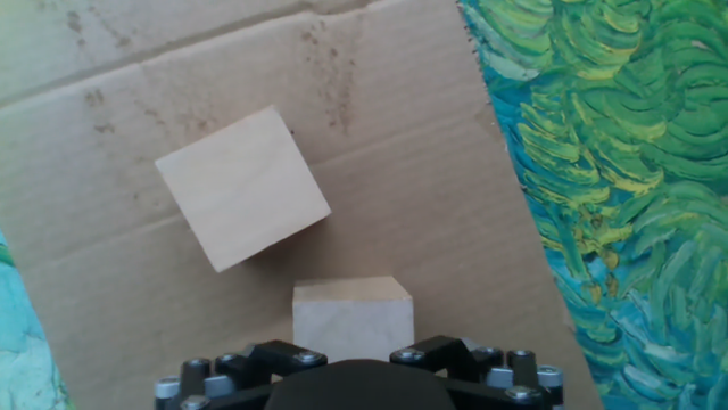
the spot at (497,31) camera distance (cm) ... 32
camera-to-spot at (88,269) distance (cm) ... 29
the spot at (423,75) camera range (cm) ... 31
